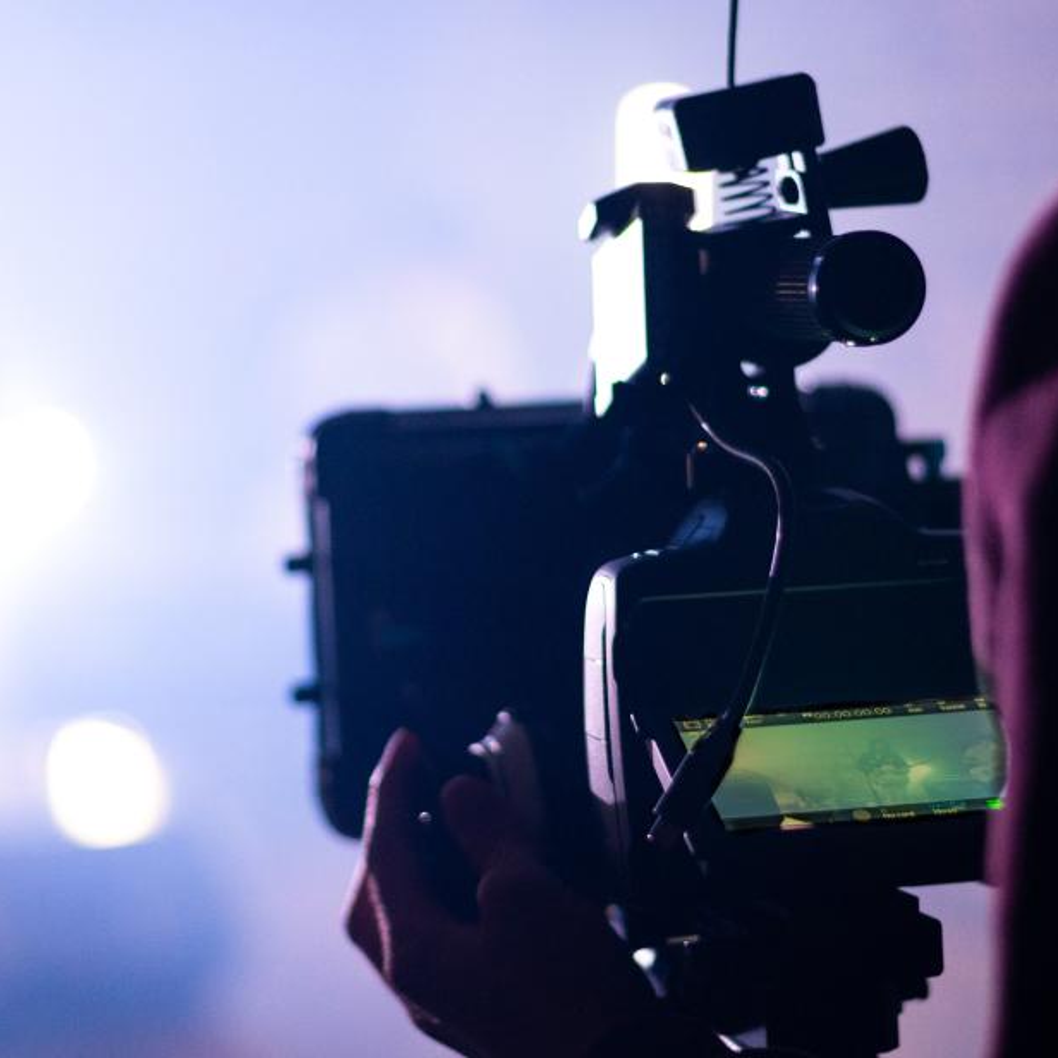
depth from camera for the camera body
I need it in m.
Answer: The distance between the lens and the camera body is 0.445 m.
